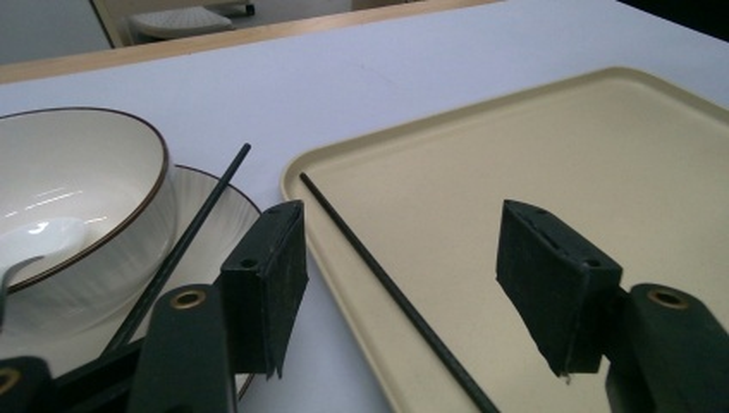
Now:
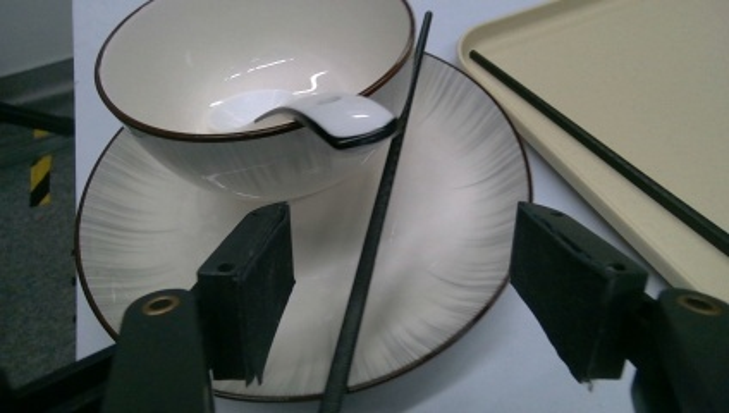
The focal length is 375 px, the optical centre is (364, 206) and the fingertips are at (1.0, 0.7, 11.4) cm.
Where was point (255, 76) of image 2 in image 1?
[37, 211]
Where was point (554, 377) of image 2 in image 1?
out of view
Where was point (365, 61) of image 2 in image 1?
[138, 184]
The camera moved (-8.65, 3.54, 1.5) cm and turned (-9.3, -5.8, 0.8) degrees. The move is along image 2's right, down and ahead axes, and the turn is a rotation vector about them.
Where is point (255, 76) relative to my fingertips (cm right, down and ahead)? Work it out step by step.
In image 1: (37, 211)
Lens distortion: small
Without the rotation = (37, 211) rotated by (9.3, 5.8, -0.8) degrees = (96, 156)
Parallax in x = 96 - 255 = -159 px
Pixels from centre = 96 - 364 = -268 px
Depth = (focal length × move right - pixels from centre × move ahead) / parallax = (375 × (-8.65) - (-268) × 1.5) / (-159) = (-3243.75 - (-402)) / (-159) = -2841.75 / (-159) = 17.9 cm
Right of the camera = (x - centre x) × depth / focal length = (255 - 364) × 17.9 / 375 = -5.2 cm
Down from the camera = (y - centre y) × depth / focal length = (76 - 206) × 17.9 / 375 = -6.2 cm
Offset = (right, down, depth) - fingertips = (-5.2, -6.2, 17.9) - (1.0, 0.7, 11.4) = (-6.2, -6.9, 6.5) cm
Would the fingertips close on that exact spot? no
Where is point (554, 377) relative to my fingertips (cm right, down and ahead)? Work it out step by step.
In image 1: out of view, so can't triangulate
Estimated depth ≈ 13.3 cm
Right of the camera = (x - centre x) × depth / focal length = (554 - 364) × 13.3 / 375 = 6.7 cm
Down from the camera = (y - centre y) × depth / focal length = (377 - 206) × 13.3 / 375 = 6.1 cm
Offset = (right, down, depth) - fingertips = (6.7, 6.1, 13.3) - (1.0, 0.7, 11.4) = (5.7, 5.4, 1.9) cm
Would the fingertips close on that exact spot? no
